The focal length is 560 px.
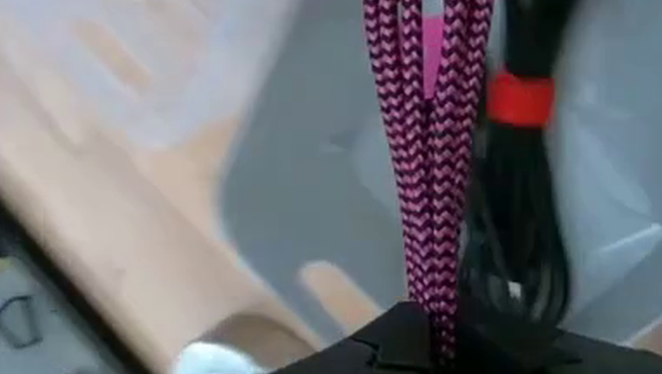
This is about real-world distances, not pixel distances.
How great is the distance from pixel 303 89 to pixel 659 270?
14.4cm

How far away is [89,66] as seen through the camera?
0.375 meters

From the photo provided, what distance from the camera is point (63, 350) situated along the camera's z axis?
104.60 inches

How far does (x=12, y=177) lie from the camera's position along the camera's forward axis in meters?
0.486

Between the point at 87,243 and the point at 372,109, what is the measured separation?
0.296m

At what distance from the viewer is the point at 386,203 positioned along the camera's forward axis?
25.4 cm

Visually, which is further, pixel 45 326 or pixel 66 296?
pixel 45 326

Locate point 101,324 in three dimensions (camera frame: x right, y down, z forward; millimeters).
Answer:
(-186, 112, 464)

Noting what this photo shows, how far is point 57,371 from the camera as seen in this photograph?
276.5cm

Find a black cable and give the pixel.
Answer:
(524,168)

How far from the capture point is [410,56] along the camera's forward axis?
0.334ft

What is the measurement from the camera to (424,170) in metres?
0.098

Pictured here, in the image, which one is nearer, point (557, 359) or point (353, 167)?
point (557, 359)

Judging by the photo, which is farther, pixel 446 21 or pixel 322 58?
pixel 322 58

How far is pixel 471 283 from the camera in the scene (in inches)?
8.58

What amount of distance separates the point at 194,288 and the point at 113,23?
0.170 metres

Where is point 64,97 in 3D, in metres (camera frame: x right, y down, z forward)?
(-0.180, -0.060, 0.402)
